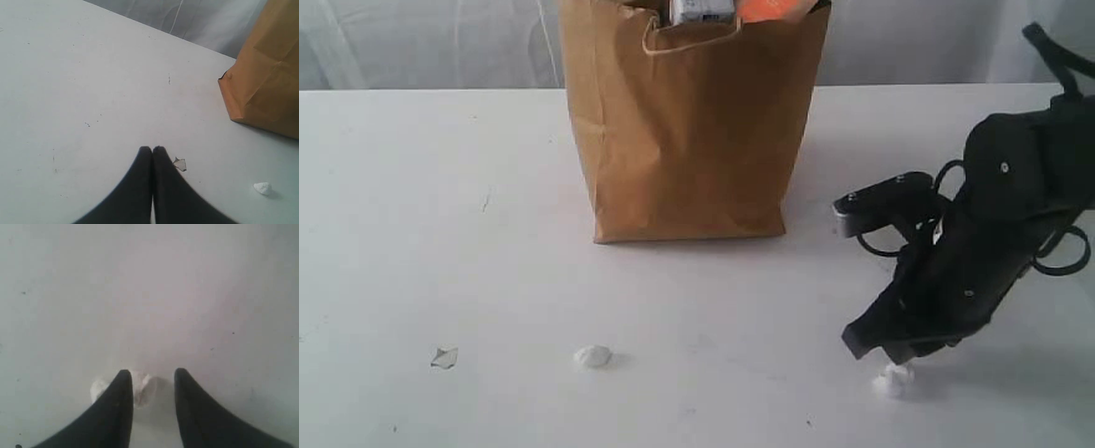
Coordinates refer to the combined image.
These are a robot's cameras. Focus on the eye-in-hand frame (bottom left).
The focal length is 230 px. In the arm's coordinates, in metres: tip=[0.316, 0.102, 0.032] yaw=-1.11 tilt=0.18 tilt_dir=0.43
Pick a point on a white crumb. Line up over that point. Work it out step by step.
White crumb: at (142, 388)
Where the gripper would land: (150, 375)
Offset right in the picture ~ -0.005 m
Offset up in the picture ~ -0.008 m
Picture right, in the arm's axes = (cos(yaw), sin(yaw)) = (cos(-1.11), sin(-1.11)) = (0.445, -0.896)
Picture up, in the arm's axes = (-sin(yaw), cos(yaw)) = (0.896, 0.445)
Move = offset right * picture right + offset up * picture up = -0.005 * (0.445, -0.896) + (-0.008) * (0.896, 0.445) = (-0.009, 0.001) m
Target = tip + move = (0.316, 0.102) + (-0.009, 0.001) = (0.307, 0.103) m
Distance to move = sqrt((-0.009)**2 + 0.001**2) = 0.009 m
Lined up to begin with (within 0.02 m)? 0.009 < 0.02, so yes
